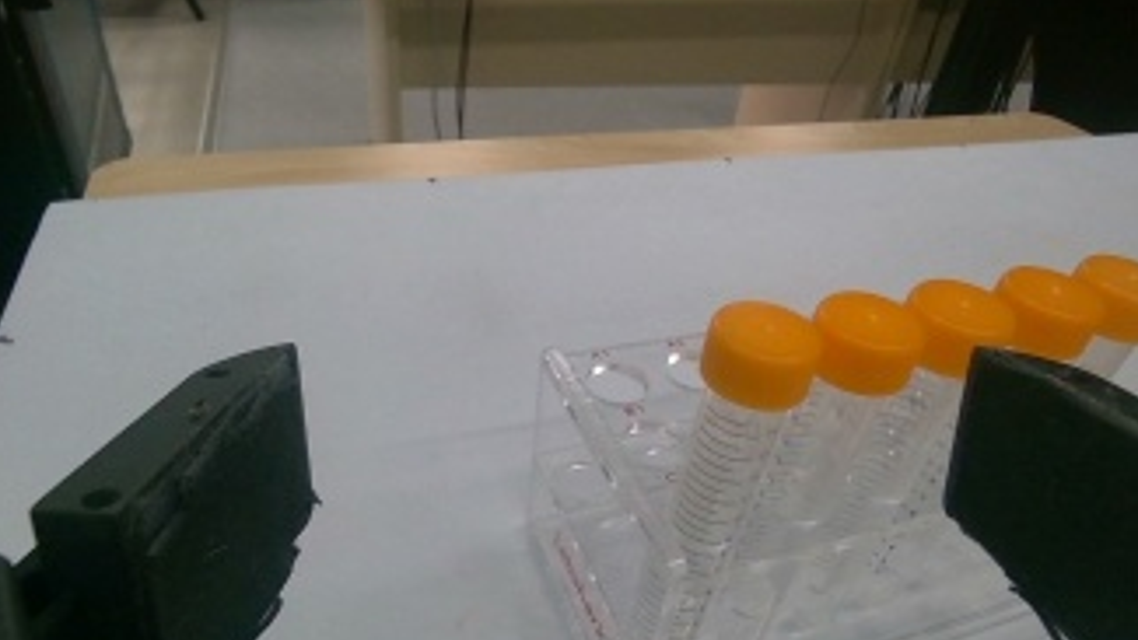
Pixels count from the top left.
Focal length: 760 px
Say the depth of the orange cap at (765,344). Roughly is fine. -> approx. 0.14 meters
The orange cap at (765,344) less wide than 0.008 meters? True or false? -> false
